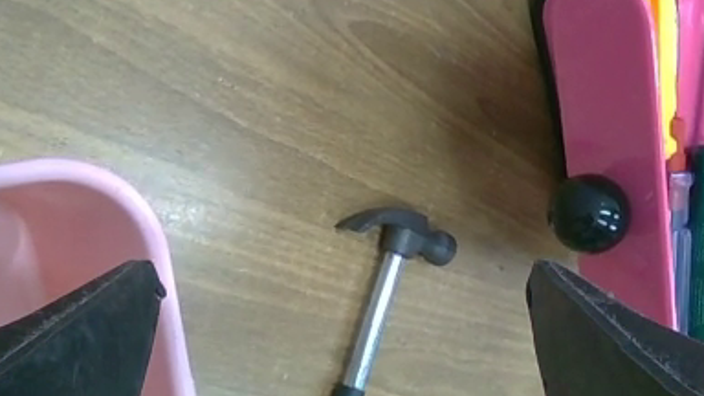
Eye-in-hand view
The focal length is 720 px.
Input: Straight-line distance, gripper fingertips to the drawer knob located at (x=587, y=215)? Tell me briefly.
Output: approx 14.0 centimeters
